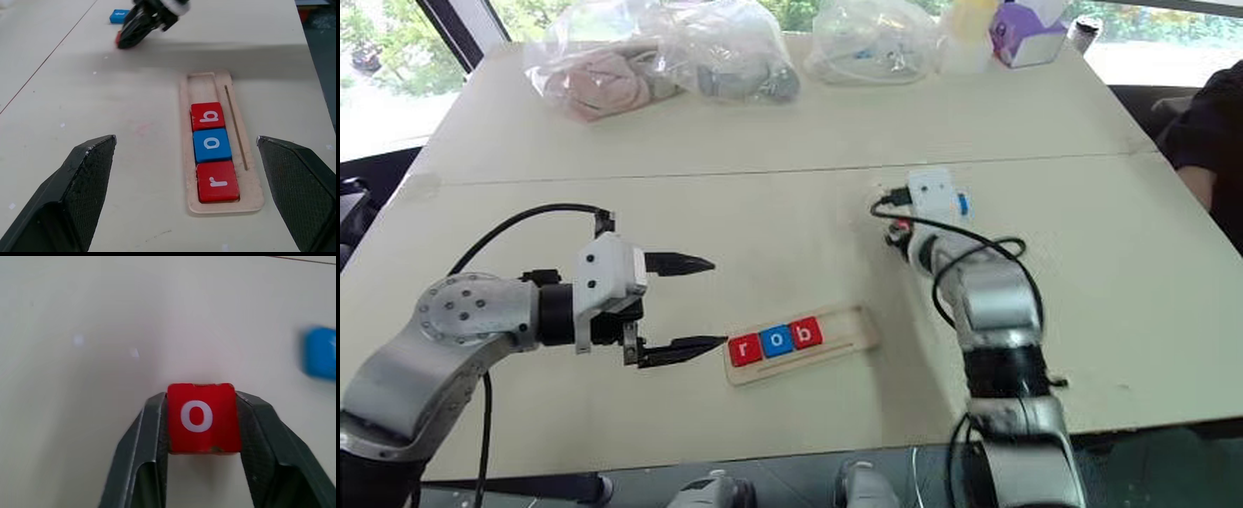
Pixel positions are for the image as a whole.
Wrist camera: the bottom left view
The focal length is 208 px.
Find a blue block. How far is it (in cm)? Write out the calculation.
Position in the image: (320, 352)
Edges: (318, 326), (318, 378)
Span in the image = 378 - 326 = 52 px
True span ≈ 3.0 cm
Distance = focal length · true span / span in the image = 208 · 3.0 / 52 = 12.0 cm
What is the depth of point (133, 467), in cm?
5.9
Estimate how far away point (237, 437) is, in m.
0.088
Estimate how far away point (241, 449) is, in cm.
8.5
